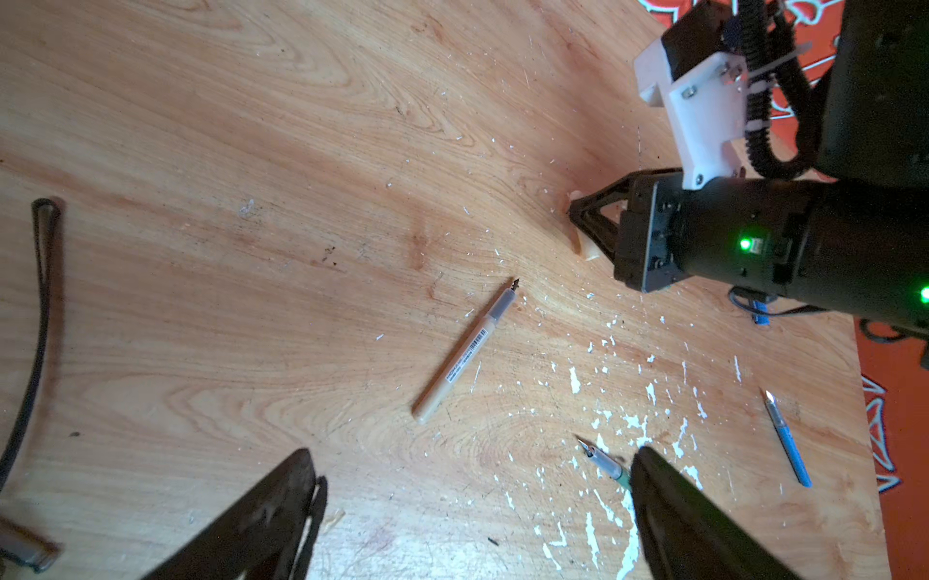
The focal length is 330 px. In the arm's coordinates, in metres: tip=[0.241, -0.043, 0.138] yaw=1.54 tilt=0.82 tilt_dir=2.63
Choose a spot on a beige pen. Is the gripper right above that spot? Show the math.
Beige pen: at (438, 393)
Spot straight below the gripper: (378, 412)
Gap right in the picture ≈ 0.038 m
Gap up in the picture ≈ 0.010 m
Picture right, in the arm's axes = (cos(yaw), sin(yaw)) = (cos(1.54), sin(1.54)) = (0.031, 1.000)
Picture up, in the arm's axes = (-sin(yaw), cos(yaw)) = (-1.000, 0.031)
Move = gap right × picture right + gap up × picture up = 0.038 × (0.031, 1.000) + 0.010 × (-1.000, 0.031) = (-0.009, 0.038) m
New position = tip + move = (0.241, -0.043) + (-0.009, 0.038) = (0.232, -0.005) m
Distance to move = √((-0.009)² + 0.038²) = 0.039 m
Lined up (within 0.02 m)? 0.039 ≥ 0.02, so no
